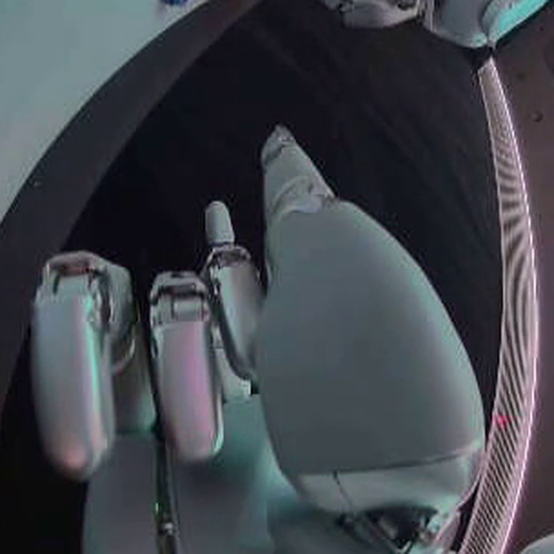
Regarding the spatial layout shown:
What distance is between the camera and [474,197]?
105.1cm

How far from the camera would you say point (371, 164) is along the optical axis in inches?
31.26

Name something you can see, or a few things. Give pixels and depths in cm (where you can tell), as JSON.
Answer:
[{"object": "black table", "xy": [351, 84], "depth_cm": 84.5}, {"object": "white flat task board", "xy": [24, 31]}]

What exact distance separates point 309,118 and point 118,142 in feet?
2.093

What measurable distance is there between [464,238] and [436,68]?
114.1 centimetres

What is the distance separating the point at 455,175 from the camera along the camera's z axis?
100.9 centimetres

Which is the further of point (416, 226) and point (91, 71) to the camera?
point (416, 226)

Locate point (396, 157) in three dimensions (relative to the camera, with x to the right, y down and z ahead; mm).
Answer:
(482, -381, 856)

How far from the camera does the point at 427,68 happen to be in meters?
1.186

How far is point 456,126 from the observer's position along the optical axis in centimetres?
115.1

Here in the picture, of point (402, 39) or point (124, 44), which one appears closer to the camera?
point (124, 44)

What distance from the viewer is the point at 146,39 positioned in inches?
6.62

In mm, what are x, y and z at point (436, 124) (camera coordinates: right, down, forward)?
(876, -658, 1048)

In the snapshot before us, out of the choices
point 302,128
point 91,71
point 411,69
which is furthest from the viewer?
point 411,69

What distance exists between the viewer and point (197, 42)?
272 mm

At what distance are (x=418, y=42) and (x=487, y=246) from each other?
4.162 ft

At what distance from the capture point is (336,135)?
0.756 m

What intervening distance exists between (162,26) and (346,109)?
78.7 centimetres
